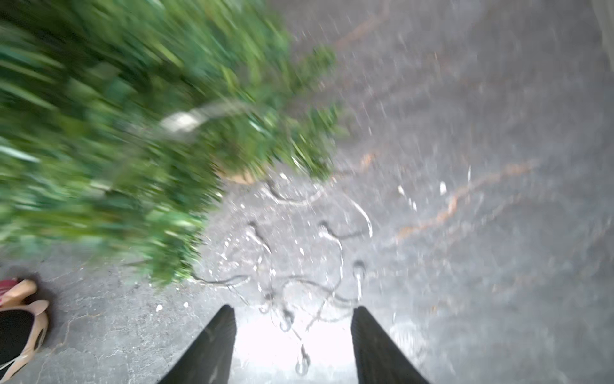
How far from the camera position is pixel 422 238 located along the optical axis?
0.265 metres

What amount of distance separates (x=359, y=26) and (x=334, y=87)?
89mm

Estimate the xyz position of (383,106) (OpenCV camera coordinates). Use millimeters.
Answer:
(119, -108, 290)

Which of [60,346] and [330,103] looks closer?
[330,103]

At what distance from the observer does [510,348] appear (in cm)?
23.5

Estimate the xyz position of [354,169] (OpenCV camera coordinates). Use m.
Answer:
(0.080, -0.029, 0.292)

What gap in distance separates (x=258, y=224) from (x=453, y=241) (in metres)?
0.253

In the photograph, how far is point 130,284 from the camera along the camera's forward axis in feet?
1.199

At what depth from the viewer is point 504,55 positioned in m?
0.262

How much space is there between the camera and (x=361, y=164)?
0.954ft

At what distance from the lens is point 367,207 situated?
0.284 metres

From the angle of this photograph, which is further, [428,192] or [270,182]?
[270,182]

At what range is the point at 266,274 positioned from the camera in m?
0.309

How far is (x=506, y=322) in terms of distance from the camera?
238 mm

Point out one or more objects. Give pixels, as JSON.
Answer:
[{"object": "string light", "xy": [299, 282]}, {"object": "tree", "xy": [116, 132]}]

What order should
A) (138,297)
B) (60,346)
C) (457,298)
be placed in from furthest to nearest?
(60,346) > (138,297) > (457,298)

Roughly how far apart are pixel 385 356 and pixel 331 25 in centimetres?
37.7

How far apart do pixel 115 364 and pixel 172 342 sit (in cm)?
12.2
